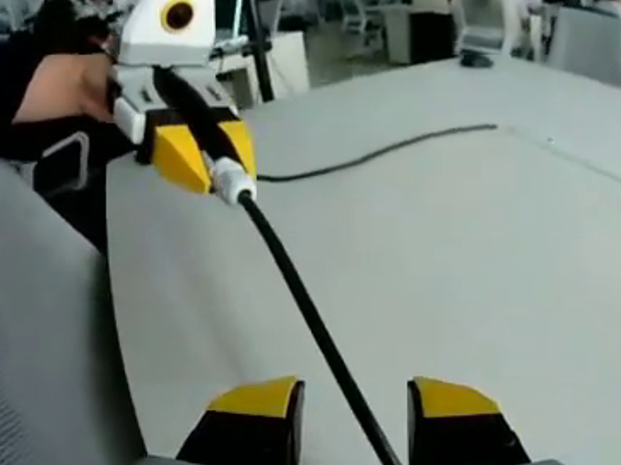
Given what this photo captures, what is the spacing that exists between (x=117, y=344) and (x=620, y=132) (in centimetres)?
80.3

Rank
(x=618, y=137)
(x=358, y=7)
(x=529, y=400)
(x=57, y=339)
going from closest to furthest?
(x=529, y=400) < (x=57, y=339) < (x=618, y=137) < (x=358, y=7)

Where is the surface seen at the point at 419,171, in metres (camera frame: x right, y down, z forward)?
(0.134, -0.074, 0.426)

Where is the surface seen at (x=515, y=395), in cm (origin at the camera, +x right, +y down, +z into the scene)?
(12.8, 10.8, 18.9)

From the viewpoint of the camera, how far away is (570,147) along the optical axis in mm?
428

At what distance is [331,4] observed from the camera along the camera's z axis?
4686mm

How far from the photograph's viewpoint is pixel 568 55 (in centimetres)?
81.3

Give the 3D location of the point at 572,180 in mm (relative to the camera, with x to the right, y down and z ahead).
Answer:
(324, -60, 363)

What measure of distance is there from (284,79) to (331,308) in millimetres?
1967

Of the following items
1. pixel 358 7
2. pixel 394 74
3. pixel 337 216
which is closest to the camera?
pixel 337 216

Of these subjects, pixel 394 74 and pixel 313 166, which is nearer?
pixel 313 166

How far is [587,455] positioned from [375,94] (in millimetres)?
704

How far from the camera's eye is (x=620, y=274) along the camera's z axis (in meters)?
0.238

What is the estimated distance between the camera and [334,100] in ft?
2.302

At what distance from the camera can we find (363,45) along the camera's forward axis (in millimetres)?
4434

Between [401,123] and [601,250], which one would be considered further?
[401,123]

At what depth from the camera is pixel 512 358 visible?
21.2cm

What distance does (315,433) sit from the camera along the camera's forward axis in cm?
19.9

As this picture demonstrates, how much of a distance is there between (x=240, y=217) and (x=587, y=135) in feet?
1.809

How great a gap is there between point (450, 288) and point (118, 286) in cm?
31.3

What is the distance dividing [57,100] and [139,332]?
0.234 meters

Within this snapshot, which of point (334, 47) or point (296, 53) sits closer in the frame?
point (296, 53)

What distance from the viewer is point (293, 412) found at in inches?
3.41
